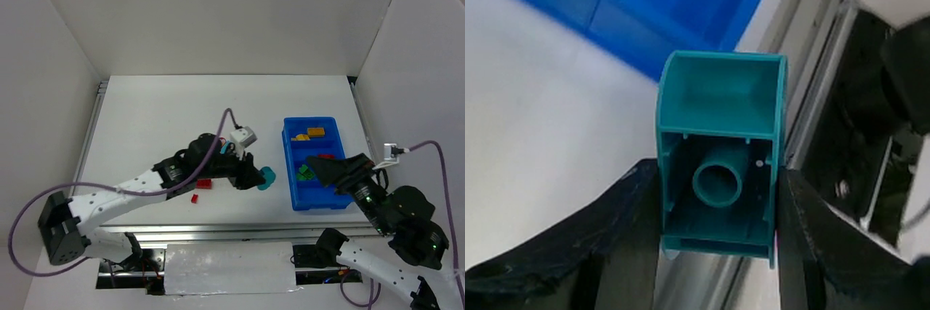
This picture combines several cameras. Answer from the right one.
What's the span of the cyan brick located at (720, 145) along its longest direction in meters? 0.054
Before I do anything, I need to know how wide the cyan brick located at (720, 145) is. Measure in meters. 0.032
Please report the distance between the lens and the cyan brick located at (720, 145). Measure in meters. 0.141
